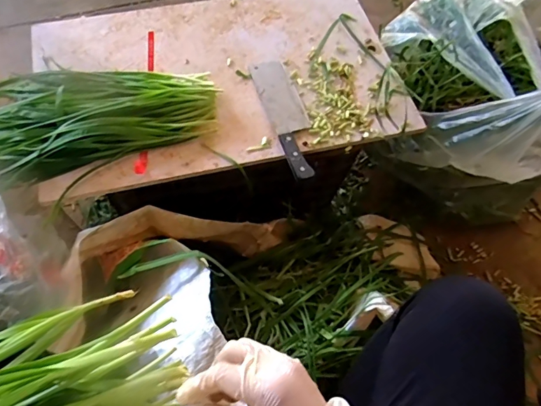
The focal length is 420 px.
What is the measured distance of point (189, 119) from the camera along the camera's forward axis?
726mm

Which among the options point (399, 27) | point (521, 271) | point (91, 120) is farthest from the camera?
point (521, 271)

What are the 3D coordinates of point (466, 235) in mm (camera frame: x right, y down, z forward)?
(484, 81, 1065)

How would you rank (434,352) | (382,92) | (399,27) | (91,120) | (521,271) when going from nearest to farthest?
(434,352), (91,120), (382,92), (399,27), (521,271)

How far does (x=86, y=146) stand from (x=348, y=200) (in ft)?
2.138

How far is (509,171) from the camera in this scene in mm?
862

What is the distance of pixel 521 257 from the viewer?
108.6 centimetres

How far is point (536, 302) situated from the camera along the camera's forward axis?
104.1 centimetres

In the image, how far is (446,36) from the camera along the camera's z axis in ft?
3.136

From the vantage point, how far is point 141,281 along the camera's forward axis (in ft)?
2.309

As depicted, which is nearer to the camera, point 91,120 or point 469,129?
point 91,120

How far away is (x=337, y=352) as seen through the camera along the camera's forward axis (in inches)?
27.29

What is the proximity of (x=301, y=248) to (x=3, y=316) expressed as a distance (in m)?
0.520

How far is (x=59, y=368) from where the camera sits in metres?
0.316

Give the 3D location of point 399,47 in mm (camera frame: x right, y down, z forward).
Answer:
(280, -341, 931)

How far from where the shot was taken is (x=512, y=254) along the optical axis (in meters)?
1.081

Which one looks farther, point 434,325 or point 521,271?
point 521,271

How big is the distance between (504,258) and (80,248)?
97.7 centimetres

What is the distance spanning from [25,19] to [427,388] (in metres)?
1.457

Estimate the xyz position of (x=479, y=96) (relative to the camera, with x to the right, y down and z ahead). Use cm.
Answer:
(46.2, -23.6, 95.8)

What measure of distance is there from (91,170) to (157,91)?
0.172 meters

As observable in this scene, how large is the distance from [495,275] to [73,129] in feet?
3.294
